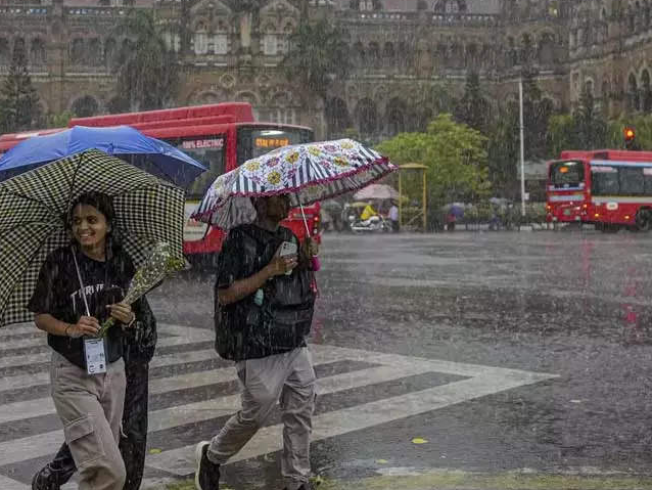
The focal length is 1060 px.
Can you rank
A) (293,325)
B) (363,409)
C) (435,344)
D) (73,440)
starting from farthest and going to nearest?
(435,344)
(363,409)
(293,325)
(73,440)

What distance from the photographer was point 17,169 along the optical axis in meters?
5.15

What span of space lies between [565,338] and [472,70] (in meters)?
62.8

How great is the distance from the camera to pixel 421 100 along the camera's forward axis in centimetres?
7236

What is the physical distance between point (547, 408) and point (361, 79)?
67.3 m

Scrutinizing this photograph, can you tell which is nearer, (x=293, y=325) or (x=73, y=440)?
(x=73, y=440)

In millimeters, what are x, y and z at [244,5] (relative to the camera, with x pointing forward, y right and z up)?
(69497, -5389, 15834)

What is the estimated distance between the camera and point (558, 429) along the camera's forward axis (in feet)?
23.6

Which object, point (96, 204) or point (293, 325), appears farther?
point (293, 325)

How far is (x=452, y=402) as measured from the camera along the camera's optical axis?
8059 mm

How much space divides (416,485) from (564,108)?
69.1m

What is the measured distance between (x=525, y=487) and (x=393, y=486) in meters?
0.70

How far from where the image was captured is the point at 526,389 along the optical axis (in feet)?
28.1

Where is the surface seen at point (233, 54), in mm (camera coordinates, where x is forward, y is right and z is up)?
(68813, -6052, 12424)

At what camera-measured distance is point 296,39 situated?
6791cm

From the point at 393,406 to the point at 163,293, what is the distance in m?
9.45

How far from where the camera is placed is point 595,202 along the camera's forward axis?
127 ft

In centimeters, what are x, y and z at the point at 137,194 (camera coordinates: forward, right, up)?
(471, -84, 22)

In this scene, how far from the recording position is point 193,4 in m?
68.6

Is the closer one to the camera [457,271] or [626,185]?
[457,271]

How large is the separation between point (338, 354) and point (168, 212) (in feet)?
18.7

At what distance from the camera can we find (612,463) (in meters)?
6.28

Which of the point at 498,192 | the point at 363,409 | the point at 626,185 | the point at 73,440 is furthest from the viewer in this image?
the point at 498,192
